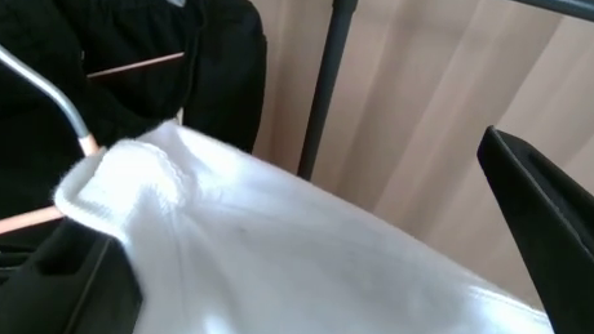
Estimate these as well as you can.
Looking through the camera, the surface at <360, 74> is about 36 in away.
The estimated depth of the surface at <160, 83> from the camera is 22 in.
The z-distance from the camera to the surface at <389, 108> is 38 in.
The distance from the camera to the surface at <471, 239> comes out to 47 in.
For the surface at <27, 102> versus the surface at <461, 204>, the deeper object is the surface at <461, 204>.
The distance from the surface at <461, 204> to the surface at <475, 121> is 11 in.
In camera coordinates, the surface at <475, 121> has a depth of 36 in.
